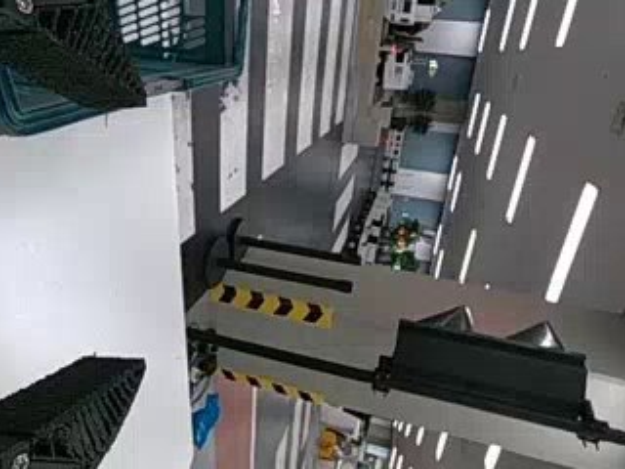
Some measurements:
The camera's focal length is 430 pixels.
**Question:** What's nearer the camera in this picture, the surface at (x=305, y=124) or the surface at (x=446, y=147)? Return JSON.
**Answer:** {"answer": "surface at (x=305, y=124)"}

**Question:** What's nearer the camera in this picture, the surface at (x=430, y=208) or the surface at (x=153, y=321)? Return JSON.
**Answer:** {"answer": "surface at (x=153, y=321)"}

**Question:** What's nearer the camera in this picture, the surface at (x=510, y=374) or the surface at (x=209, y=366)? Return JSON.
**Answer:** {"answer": "surface at (x=510, y=374)"}

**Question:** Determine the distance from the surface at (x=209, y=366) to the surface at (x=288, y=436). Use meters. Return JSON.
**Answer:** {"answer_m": 4.16}

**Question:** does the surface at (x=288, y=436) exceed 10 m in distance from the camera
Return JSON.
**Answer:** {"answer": false}

